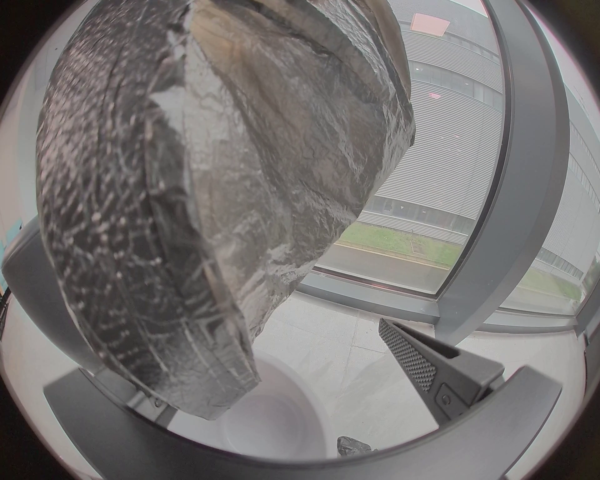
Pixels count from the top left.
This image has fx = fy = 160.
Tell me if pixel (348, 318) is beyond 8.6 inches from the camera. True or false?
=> true
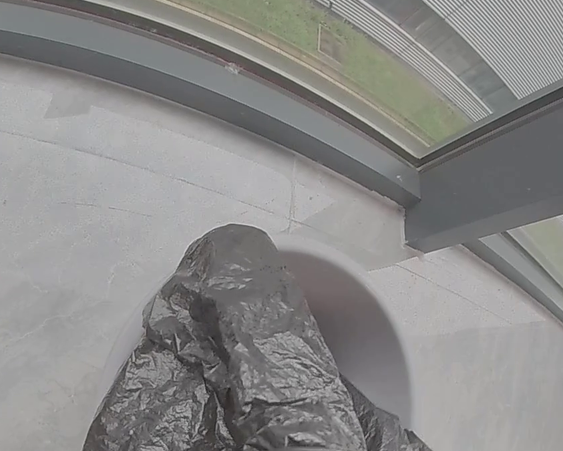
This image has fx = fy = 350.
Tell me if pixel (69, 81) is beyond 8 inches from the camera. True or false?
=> true
